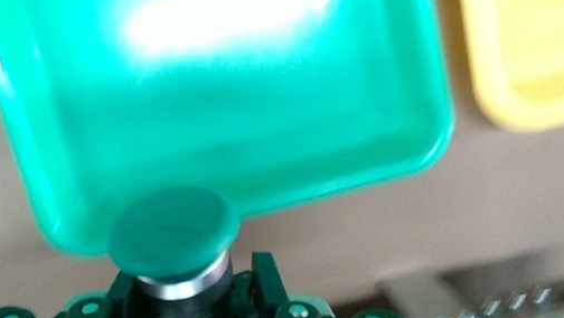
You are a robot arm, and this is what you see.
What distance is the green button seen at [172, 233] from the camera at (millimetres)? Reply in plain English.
From the lens, the green button seen at [172, 233] is about 130 millimetres away.

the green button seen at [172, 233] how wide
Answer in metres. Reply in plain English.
The span of the green button seen at [172, 233] from edge to edge is 0.040 metres.

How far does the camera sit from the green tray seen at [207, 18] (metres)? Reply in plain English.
The z-distance from the camera to the green tray seen at [207, 18] is 0.263 metres.

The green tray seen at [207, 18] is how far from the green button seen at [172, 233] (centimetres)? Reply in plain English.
The distance separating the green button seen at [172, 233] and the green tray seen at [207, 18] is roughly 16.4 centimetres.

